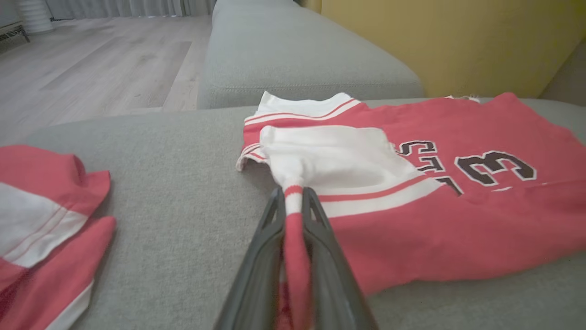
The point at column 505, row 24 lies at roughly 42.9 cm from the camera.
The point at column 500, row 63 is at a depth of 47.9 cm.
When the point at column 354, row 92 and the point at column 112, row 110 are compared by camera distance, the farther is the point at column 112, row 110.
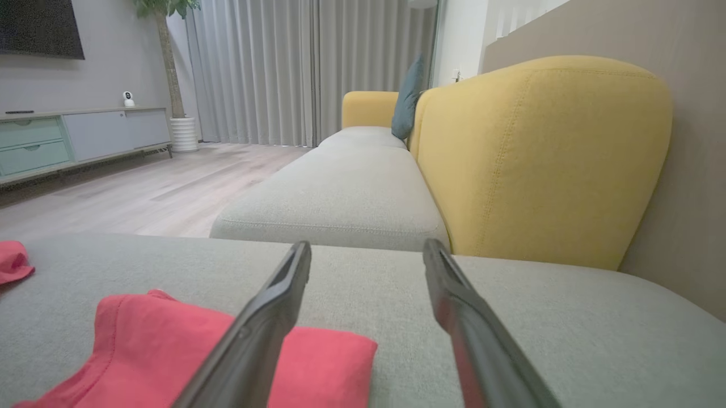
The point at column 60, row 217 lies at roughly 142.0 cm from the camera.
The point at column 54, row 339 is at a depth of 24.5 cm.
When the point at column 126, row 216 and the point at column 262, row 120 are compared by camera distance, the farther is the point at column 262, row 120.
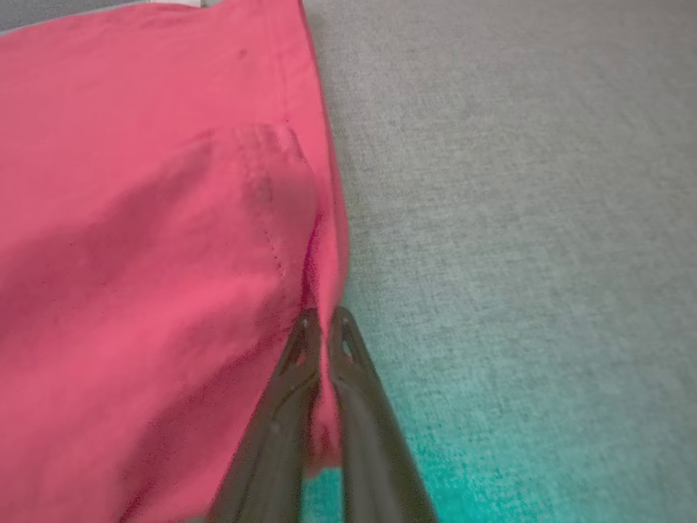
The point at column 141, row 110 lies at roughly 14.7 cm from the camera.
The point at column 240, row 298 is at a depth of 9.7 cm.
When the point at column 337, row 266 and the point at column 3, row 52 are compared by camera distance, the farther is the point at column 3, row 52.
